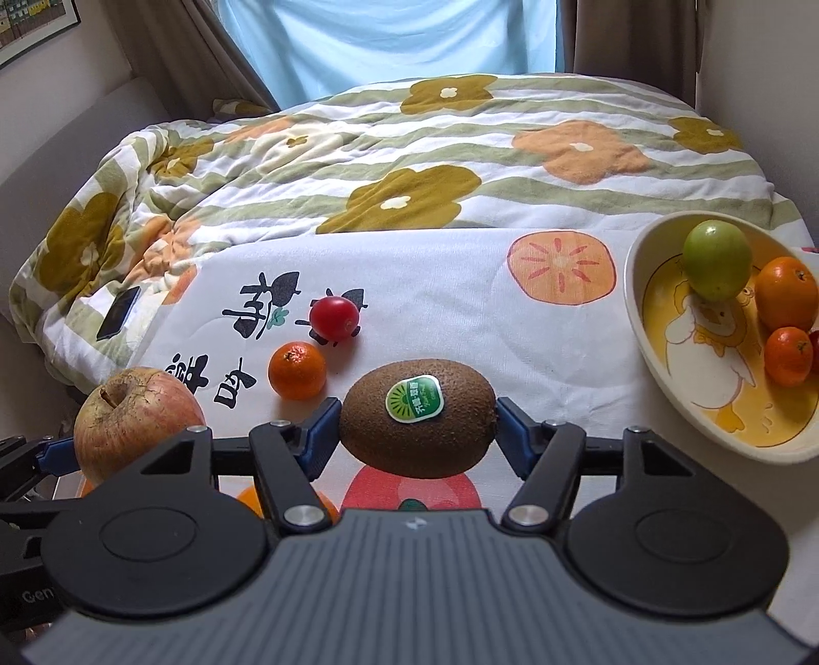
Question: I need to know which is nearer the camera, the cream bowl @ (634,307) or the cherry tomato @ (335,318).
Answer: The cream bowl

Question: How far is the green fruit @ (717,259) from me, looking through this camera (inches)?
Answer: 7.1 inches

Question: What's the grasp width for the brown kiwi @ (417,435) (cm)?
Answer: 5.1 centimetres

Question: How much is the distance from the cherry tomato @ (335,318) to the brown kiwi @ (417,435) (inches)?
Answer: 5.6 inches

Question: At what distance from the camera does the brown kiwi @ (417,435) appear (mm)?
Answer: 113 millimetres

